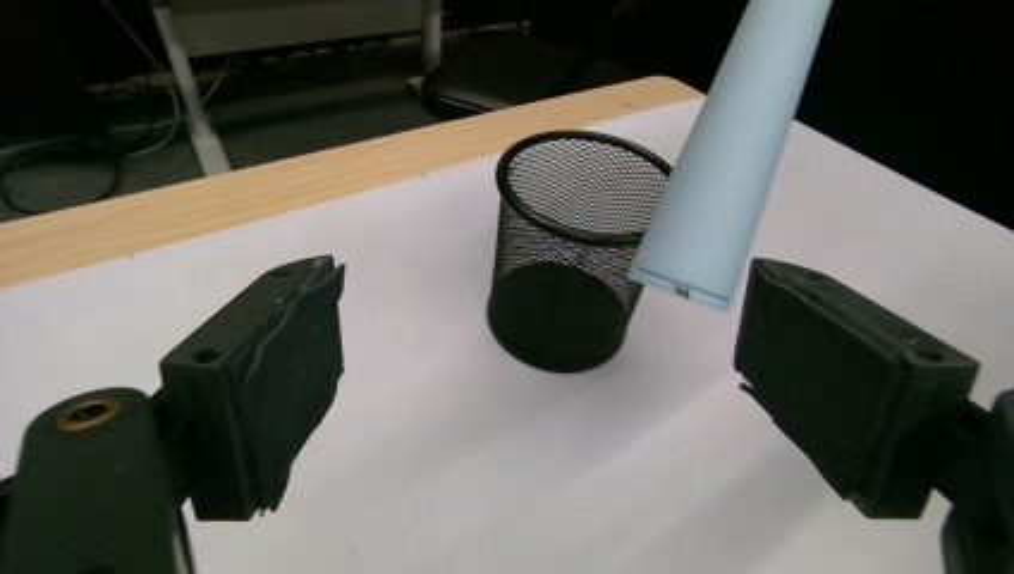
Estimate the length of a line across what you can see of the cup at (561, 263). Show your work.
Actual size ≈ 12.7 cm
Opposite edges: (538, 366), (591, 133)
Apparent size = √((591 − 538)² + (366 − 133)²) = 239 px
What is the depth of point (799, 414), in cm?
8.5
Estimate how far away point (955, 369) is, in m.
0.064
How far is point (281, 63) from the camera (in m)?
1.901
